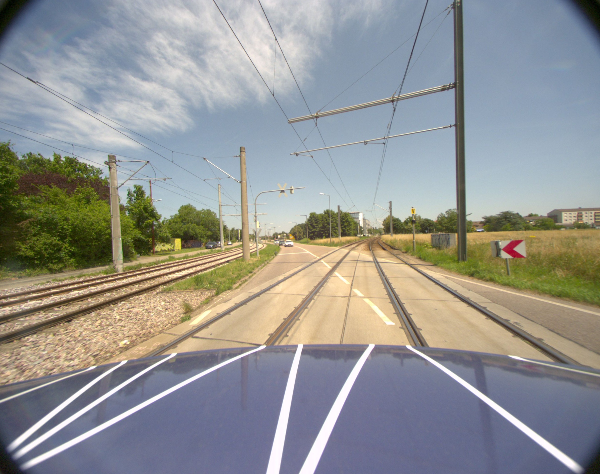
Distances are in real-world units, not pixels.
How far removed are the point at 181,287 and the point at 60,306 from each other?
2978 mm

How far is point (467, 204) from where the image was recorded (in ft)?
27.6

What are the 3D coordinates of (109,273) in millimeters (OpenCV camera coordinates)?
(-11387, 2039, 12516)

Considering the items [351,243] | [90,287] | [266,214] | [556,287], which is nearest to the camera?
[556,287]

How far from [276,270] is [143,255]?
2419cm

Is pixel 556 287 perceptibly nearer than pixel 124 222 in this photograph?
Yes

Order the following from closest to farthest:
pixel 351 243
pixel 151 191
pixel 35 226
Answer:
1. pixel 35 226
2. pixel 151 191
3. pixel 351 243

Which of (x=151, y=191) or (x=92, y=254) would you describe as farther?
(x=151, y=191)

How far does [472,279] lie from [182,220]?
2686 inches

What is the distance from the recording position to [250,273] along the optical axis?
893cm

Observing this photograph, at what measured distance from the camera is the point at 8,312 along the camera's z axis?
6.26 metres

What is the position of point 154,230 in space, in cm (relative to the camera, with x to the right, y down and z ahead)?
(-1981, -120, 2849)

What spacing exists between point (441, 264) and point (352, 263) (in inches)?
190

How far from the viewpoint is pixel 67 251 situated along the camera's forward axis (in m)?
16.3

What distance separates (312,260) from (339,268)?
4.39 metres

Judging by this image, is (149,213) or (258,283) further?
(149,213)

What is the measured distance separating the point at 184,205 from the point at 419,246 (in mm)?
68824

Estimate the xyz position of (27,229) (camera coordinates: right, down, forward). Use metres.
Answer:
(-17.87, -0.68, 13.75)

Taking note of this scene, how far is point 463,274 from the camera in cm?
813

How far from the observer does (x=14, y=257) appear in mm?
13455

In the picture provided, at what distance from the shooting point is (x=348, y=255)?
1953cm

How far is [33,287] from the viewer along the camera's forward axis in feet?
30.8

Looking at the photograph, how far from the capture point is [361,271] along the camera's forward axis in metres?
10.5
